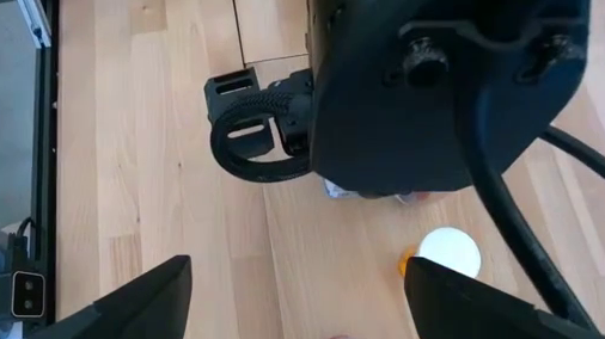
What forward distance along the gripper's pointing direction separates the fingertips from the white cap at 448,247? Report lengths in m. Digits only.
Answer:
0.167
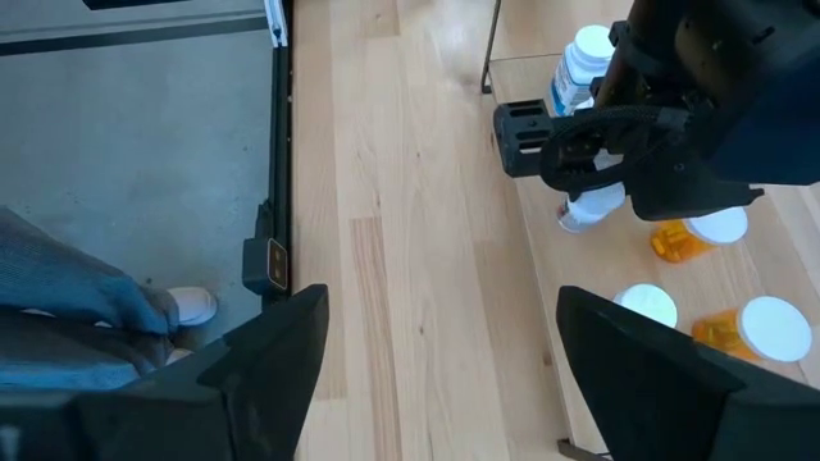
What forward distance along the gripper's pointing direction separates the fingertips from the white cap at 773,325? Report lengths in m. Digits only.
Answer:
0.154
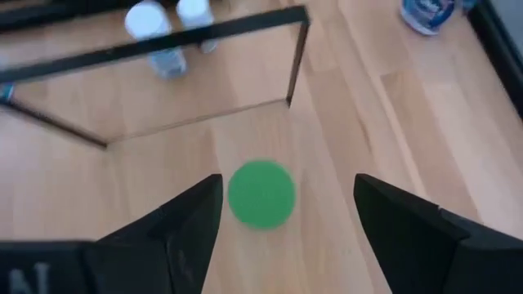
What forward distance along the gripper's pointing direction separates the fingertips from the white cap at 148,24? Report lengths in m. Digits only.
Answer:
0.211
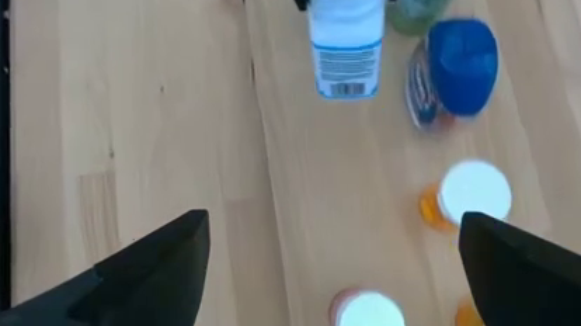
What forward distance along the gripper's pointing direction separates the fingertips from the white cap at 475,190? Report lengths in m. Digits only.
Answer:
0.172
